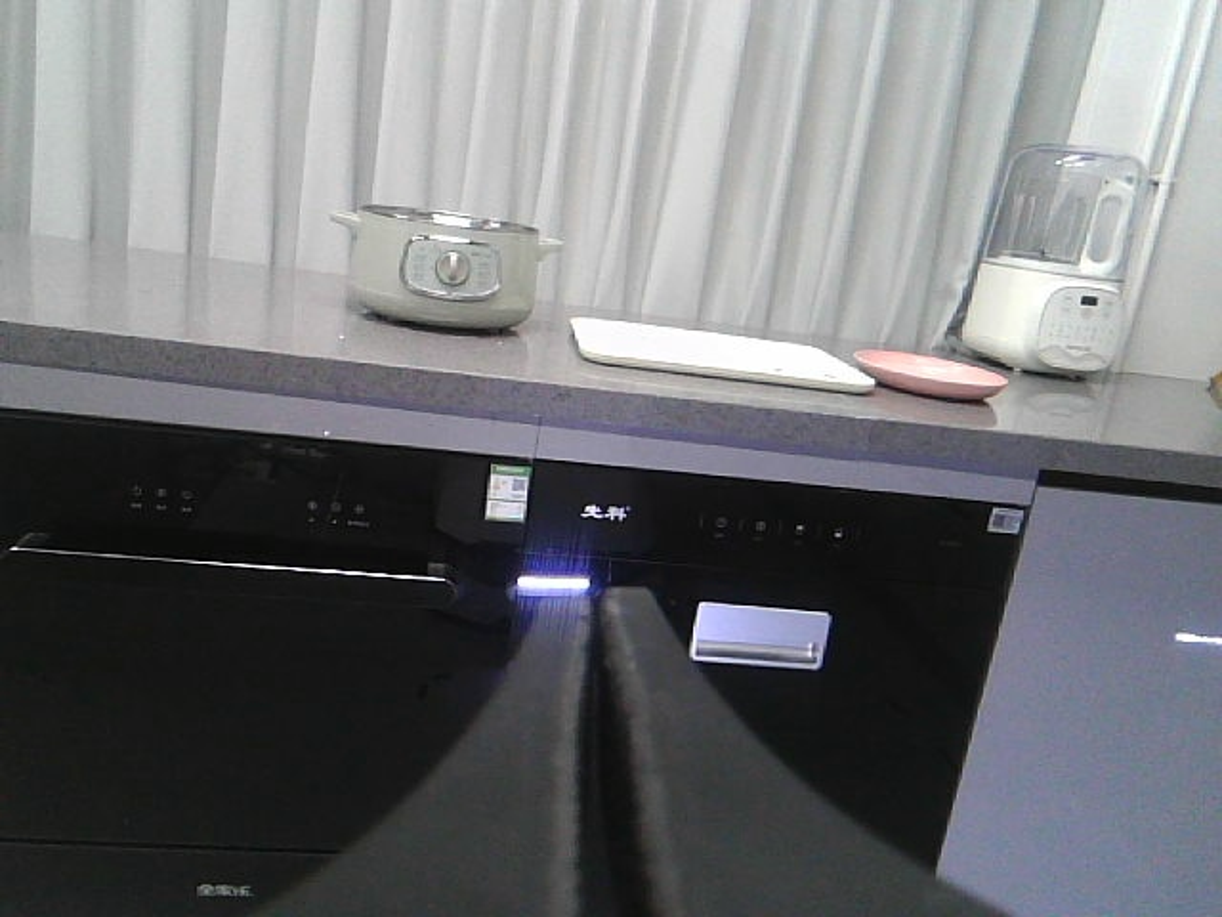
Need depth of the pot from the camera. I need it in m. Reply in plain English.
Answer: The depth of the pot is 1.14 m.
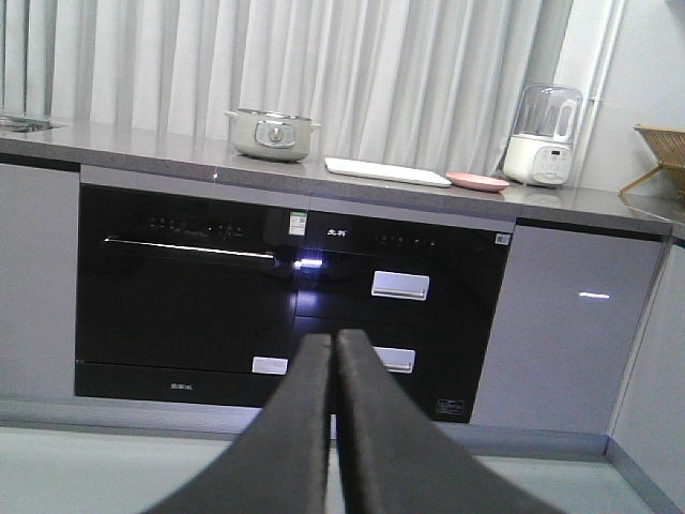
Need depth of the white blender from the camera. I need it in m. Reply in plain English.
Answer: The depth of the white blender is 1.89 m.
